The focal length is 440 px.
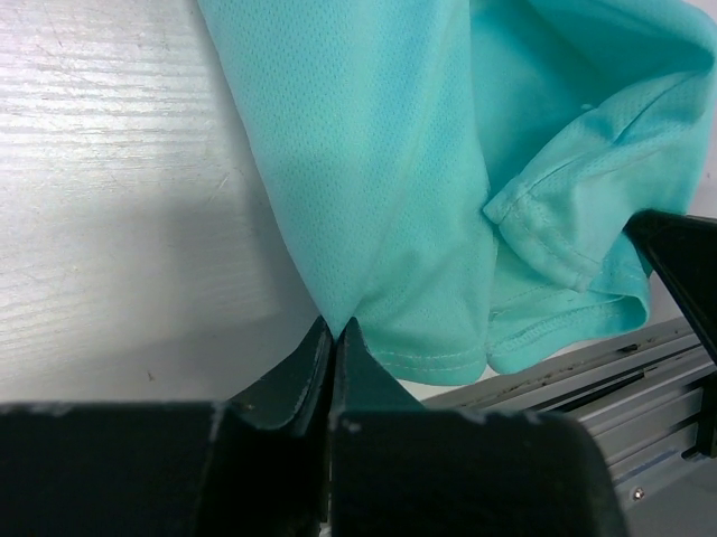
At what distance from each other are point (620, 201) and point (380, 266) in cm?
11.2

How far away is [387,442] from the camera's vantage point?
31mm

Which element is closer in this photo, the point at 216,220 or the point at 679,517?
the point at 216,220

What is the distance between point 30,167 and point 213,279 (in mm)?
62

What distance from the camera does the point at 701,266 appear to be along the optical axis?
0.614ft

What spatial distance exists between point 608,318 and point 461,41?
141 mm

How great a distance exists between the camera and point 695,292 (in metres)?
0.190

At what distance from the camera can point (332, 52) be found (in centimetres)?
12.7

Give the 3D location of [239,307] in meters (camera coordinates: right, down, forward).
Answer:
(-0.043, 0.012, 0.160)

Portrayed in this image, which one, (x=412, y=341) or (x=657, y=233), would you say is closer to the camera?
(x=412, y=341)

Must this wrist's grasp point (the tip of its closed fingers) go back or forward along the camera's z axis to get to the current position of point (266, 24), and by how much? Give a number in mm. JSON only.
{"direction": "back", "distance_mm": 24}

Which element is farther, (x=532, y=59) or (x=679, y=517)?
(x=679, y=517)

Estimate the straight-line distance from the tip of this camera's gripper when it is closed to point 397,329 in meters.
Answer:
0.021

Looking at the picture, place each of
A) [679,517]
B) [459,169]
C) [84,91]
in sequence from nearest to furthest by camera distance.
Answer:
[84,91] → [459,169] → [679,517]

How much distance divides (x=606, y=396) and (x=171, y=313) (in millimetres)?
261

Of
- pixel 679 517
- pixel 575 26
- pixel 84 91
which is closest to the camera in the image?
pixel 84 91

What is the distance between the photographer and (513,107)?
0.191 m

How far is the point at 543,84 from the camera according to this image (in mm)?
193

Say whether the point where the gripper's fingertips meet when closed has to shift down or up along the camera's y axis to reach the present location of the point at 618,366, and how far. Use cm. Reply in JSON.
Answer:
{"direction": "down", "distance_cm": 4.1}

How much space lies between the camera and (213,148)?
14.6 centimetres

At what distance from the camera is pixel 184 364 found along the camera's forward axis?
155 millimetres

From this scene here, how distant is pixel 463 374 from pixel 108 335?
128mm

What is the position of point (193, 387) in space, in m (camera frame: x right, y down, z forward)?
(-0.059, 0.041, 0.158)

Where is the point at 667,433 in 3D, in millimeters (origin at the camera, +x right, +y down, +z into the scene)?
(226, 116, 316)

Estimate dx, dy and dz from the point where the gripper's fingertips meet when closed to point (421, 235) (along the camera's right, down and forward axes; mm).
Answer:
(27, -30, 1)

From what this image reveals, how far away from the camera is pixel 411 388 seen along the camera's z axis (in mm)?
204

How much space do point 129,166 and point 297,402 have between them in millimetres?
102
